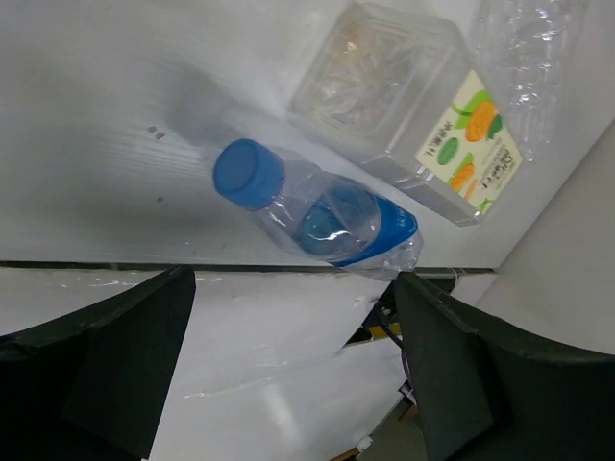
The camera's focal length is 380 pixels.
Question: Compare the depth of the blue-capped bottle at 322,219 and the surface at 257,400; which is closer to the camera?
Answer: The blue-capped bottle at 322,219

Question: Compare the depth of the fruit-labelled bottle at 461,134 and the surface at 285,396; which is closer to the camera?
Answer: The fruit-labelled bottle at 461,134

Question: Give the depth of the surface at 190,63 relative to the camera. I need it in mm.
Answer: 182 millimeters

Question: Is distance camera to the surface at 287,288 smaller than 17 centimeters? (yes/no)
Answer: No

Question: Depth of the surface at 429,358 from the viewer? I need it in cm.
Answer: 10.6 centimeters

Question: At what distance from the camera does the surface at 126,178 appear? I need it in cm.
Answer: 19.6 centimeters

